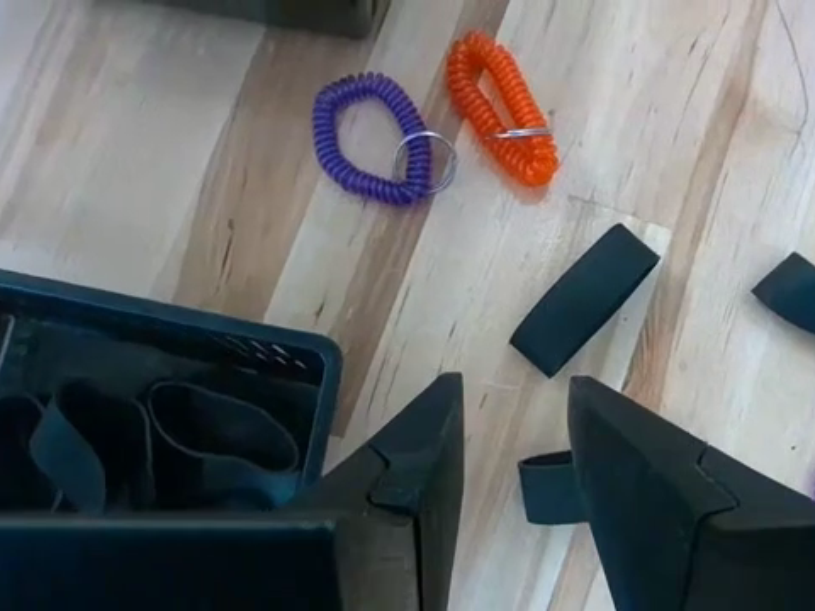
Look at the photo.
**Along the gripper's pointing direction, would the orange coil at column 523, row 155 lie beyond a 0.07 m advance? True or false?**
True

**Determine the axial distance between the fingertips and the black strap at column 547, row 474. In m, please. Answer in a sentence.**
To be level with the black strap at column 547, row 474, the gripper must still advance 0.055 m.

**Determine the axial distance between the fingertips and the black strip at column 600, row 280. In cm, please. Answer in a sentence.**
The black strip at column 600, row 280 lies ahead of the gripper tips, along the gripper axis, by 8.7 cm.

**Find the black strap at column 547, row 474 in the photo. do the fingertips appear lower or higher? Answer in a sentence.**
In the photo, the fingertips appear higher than the black strap at column 547, row 474.

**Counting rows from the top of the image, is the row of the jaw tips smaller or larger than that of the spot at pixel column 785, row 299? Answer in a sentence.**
The row number is larger for the jaw tips.

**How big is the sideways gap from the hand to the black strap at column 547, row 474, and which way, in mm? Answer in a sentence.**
The lateral move that lines the hand up with the black strap at column 547, row 474 is 18 mm to the right.

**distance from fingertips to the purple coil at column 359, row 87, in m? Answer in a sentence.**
The straight-line distance between the gripper tips and the purple coil at column 359, row 87 is 0.150 m.

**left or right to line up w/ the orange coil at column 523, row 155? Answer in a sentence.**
Relative to my fingers, the orange coil at column 523, row 155 is on my right.

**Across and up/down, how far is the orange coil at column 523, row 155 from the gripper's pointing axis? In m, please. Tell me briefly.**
You'd move 0.012 m to the right and 0.040 m up.

